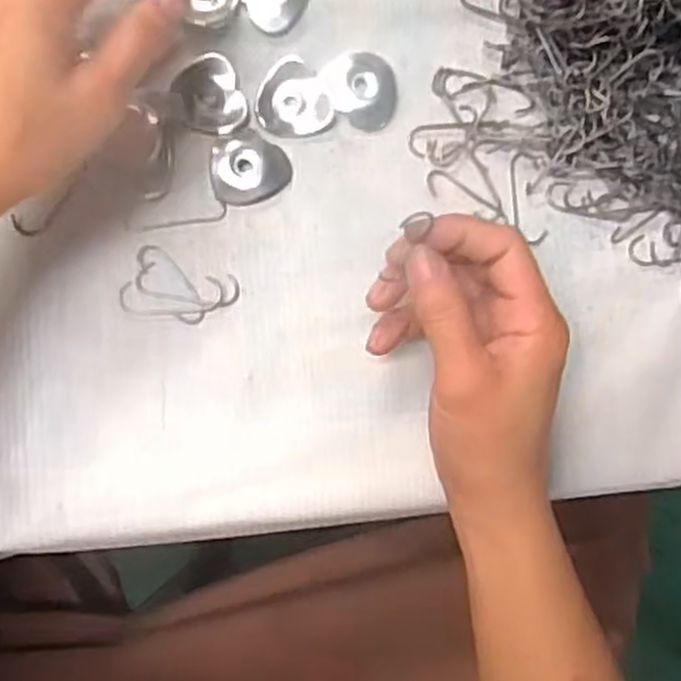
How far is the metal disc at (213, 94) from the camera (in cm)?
36.5
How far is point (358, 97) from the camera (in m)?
0.375
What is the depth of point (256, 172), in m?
0.364
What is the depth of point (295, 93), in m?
0.363
